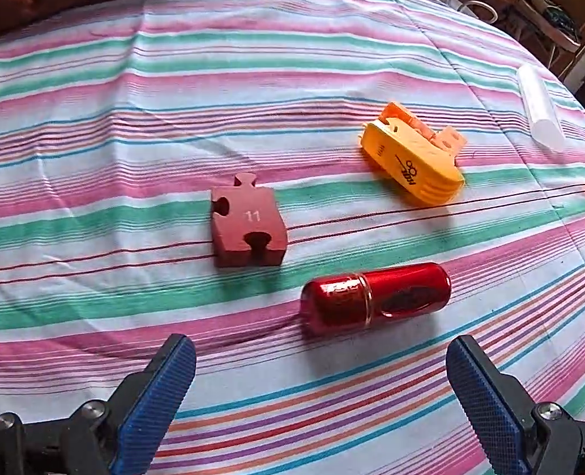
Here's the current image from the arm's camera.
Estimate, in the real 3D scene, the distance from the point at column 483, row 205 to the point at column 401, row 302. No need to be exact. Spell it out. thirteen centimetres
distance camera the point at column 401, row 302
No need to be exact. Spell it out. fourteen centimetres
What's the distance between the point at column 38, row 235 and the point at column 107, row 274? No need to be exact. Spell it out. five centimetres
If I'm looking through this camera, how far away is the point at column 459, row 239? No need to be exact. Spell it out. twenty centimetres
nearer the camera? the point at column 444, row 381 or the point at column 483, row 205 the point at column 444, row 381
